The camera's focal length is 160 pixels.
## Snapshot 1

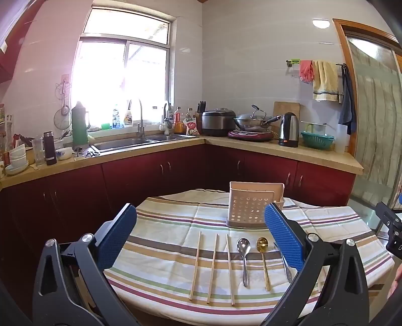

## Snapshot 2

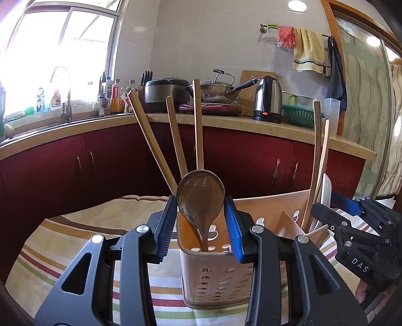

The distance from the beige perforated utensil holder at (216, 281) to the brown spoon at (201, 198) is 8 cm.
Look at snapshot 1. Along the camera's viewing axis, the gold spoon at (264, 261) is 33 cm out.
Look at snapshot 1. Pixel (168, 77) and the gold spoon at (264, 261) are 185 cm apart.
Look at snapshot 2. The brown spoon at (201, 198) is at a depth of 11 cm.
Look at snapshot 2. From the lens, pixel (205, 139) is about 66 cm away.
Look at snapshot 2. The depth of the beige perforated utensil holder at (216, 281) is 10 cm.
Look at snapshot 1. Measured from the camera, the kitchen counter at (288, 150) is 80 cm away.
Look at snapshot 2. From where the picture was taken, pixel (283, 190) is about 55 cm away.
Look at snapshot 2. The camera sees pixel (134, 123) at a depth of 71 cm.
